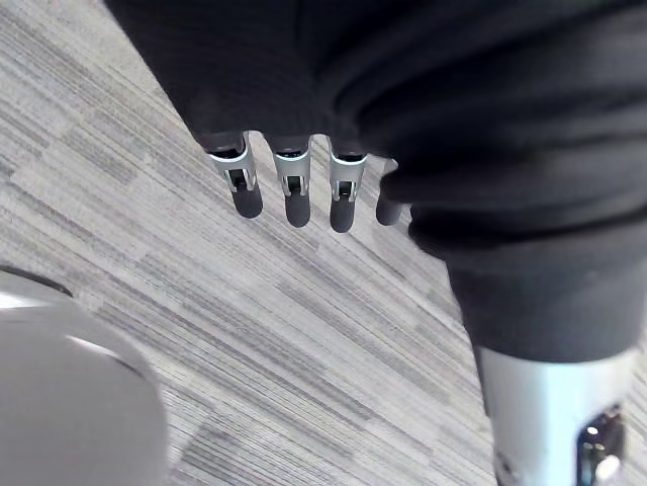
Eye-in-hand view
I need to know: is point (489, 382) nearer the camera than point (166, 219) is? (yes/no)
yes

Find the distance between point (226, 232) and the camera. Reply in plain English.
20.8 inches, roughly.

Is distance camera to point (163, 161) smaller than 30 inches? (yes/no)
yes

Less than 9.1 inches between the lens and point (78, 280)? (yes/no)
no

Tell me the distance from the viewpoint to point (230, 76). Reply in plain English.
Its depth is about 2.8 inches.

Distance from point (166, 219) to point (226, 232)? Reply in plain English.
Somewhere around 3.7 inches.

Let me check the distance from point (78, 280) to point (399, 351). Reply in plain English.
Somewhere around 22.2 inches.

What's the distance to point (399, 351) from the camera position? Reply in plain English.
Somewhere near 25.0 inches.

